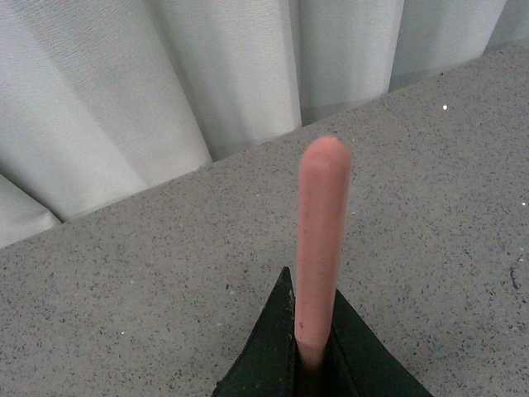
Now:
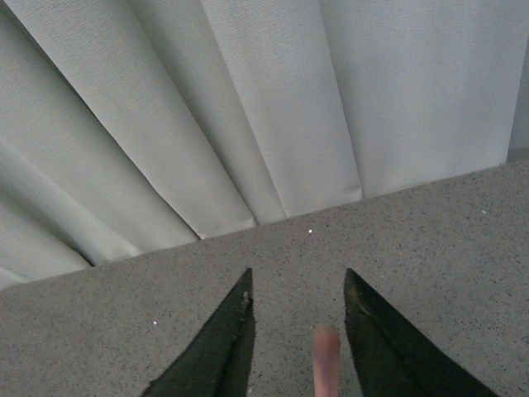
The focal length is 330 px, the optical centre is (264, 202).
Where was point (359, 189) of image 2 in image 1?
[43, 216]
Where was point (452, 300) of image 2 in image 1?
[111, 349]
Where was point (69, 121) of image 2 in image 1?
out of view
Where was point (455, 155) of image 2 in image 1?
[136, 167]
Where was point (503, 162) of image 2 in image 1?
[202, 165]
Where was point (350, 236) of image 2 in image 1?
[23, 280]
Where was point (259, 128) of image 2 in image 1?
out of view
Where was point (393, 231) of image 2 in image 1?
[72, 267]
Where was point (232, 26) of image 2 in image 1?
out of view
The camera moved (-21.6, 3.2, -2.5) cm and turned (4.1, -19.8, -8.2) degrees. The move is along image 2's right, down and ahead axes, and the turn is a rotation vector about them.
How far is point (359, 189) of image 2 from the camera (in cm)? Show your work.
In image 1: (43, 216)
Lens distortion: small
Without the rotation = (43, 216) rotated by (-4.1, 19.8, 8.2) degrees = (180, 216)
Shift in x = 180 - 359 = -179 px
Pixels from centre = 180 - 264 = -84 px
Depth = (focal length * move right - pixels from centre * move ahead) / shift = (330 * (-21.6) - (-84) * (-2.5)) / (-179) = (-7128 - 210) / (-179) = -7338 / (-179) = 41.0 cm
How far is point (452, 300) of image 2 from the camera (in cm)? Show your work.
In image 1: (111, 349)
Lens distortion: small
Without the rotation = (111, 349) rotated by (-4.1, 19.8, 8.2) degrees = (213, 348)
Shift in x = 213 - 452 = -239 px
Pixels from centre = 213 - 264 = -51 px
Depth = (focal length * move right - pixels from centre * move ahead) / shift = (330 * (-21.6) - (-51) * (-2.5)) / (-239) = (-7128 - 127.5) / (-239) = -7255.5 / (-239) = 30.4 cm
